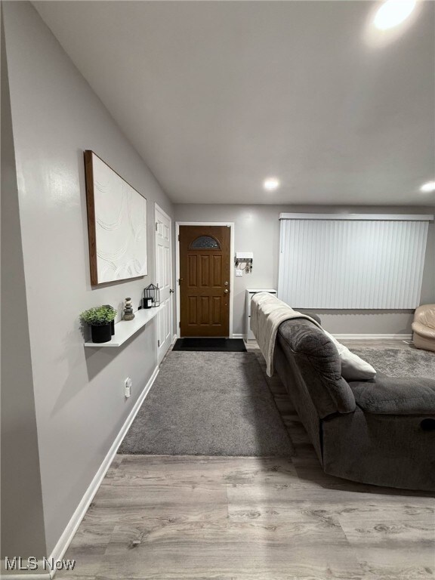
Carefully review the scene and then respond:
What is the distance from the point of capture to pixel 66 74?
105cm

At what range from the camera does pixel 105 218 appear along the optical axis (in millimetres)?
1361

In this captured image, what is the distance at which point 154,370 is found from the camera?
259cm

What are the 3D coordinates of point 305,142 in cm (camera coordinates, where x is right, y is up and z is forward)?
(75, 126, 182)

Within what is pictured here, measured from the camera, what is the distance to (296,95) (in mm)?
1309

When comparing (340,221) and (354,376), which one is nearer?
(354,376)

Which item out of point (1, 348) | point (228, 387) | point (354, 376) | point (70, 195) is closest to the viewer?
point (1, 348)

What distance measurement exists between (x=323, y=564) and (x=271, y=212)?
3.87m

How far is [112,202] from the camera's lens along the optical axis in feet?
4.76

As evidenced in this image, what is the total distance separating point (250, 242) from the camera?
12.6 feet

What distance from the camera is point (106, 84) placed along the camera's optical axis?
124 centimetres

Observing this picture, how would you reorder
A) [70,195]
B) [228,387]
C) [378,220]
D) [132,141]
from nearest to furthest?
[70,195]
[132,141]
[228,387]
[378,220]

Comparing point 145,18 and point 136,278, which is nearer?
point 145,18

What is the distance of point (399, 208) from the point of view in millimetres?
3746

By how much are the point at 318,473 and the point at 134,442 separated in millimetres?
1327

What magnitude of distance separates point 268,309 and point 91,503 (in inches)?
71.4

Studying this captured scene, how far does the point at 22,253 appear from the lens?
2.65ft

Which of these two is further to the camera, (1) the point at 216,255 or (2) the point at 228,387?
(1) the point at 216,255

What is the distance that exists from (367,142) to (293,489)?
8.75 ft

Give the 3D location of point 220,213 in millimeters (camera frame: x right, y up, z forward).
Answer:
(47, 1351, 3748)

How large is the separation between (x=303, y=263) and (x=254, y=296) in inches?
61.2

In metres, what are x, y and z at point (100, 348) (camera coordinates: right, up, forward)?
(-0.74, -0.37, 1.35)

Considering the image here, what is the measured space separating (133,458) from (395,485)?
167 cm
